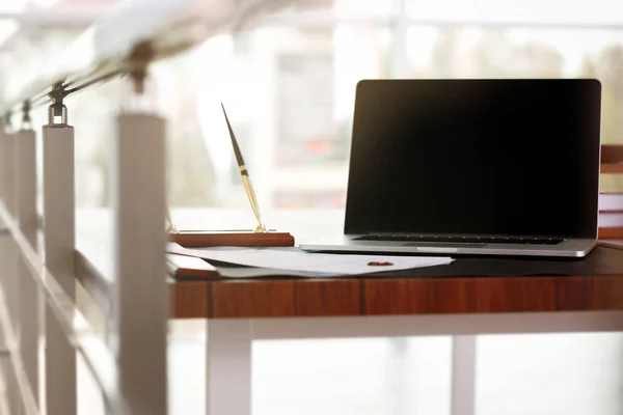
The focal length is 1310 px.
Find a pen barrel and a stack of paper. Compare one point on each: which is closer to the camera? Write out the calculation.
Pen barrel: pixel (251, 197), depth ≈ 191.9 cm
Stack of paper: pixel (306, 261), depth ≈ 159.8 cm
Comparison: 159.8 < 191.9
Closer: stack of paper
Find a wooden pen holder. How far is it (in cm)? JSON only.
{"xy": [232, 239], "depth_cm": 181.0}
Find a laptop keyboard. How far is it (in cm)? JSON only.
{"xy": [460, 239], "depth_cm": 180.5}
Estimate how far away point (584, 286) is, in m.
1.507
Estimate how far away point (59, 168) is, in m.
1.673
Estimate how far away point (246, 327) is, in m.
1.505
